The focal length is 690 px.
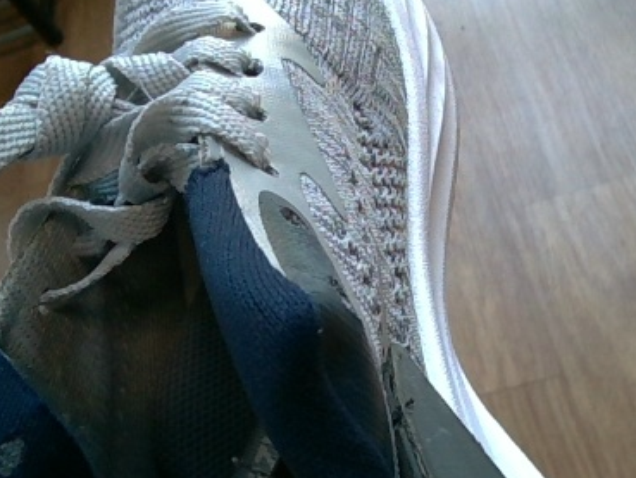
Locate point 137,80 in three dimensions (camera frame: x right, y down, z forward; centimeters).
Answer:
(-3.0, -2.6, 11.2)

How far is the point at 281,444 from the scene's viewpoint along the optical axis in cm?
6.9

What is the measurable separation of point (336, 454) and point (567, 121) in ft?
1.885

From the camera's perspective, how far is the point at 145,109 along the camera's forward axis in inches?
3.81

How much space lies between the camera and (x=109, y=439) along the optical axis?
104 millimetres

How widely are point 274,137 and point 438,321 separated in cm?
5.6

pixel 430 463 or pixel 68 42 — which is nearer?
pixel 430 463

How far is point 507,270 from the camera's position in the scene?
544 millimetres

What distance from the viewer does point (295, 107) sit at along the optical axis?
0.385 ft

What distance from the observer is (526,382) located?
0.504 m

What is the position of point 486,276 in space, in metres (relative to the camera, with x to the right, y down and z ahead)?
(0.133, 0.030, 0.545)

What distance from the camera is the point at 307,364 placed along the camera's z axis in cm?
6.9

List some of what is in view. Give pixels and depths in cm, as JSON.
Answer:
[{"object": "shoe", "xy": [280, 85], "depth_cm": 11.9}]

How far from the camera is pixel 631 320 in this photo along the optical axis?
19.91 inches

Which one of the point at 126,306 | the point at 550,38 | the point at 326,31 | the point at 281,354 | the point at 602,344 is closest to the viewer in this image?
the point at 281,354

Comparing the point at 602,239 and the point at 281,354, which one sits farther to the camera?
the point at 602,239

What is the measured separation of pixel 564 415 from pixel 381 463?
0.464 metres

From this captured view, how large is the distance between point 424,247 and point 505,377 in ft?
1.316
